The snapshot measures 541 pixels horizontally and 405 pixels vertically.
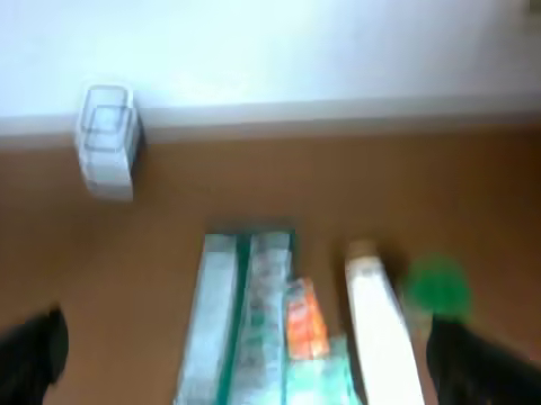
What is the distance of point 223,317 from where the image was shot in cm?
46.5

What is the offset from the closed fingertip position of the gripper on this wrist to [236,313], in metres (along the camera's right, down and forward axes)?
(-0.036, 0.107, 0.371)

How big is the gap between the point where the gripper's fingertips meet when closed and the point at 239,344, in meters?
0.37

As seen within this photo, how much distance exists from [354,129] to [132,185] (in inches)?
15.49

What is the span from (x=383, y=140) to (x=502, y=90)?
0.25 m

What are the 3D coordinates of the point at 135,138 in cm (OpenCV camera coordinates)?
(-23.5, -11.1, 61.7)

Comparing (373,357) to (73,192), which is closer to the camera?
(373,357)

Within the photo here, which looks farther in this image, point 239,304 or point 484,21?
point 484,21

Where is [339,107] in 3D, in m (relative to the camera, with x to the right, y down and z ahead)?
(0.125, -0.174, 0.680)

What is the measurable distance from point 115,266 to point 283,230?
25.6 cm

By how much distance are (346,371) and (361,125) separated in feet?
1.34

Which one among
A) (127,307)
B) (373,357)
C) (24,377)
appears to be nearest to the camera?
(24,377)

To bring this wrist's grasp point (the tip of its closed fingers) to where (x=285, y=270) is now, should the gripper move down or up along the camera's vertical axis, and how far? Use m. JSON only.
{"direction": "down", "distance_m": 0.054}

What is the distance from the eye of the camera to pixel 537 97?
690 millimetres

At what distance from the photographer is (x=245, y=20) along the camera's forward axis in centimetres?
55.1

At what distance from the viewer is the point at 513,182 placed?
0.60m

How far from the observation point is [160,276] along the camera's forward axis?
20.35 inches

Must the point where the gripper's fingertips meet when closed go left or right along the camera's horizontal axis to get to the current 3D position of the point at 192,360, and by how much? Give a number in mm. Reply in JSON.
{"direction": "left", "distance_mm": 88}

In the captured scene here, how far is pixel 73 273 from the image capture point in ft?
1.70

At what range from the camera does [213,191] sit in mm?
590

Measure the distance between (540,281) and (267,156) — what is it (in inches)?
16.57

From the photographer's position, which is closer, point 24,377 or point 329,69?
point 24,377

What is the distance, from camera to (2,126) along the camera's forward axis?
666 millimetres

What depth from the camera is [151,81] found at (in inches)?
25.14

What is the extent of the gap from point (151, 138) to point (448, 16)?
51.3 cm

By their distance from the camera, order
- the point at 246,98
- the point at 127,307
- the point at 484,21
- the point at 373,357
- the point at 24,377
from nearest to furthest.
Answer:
1. the point at 24,377
2. the point at 373,357
3. the point at 127,307
4. the point at 484,21
5. the point at 246,98

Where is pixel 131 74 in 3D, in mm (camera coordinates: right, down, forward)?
(-246, -226, 624)
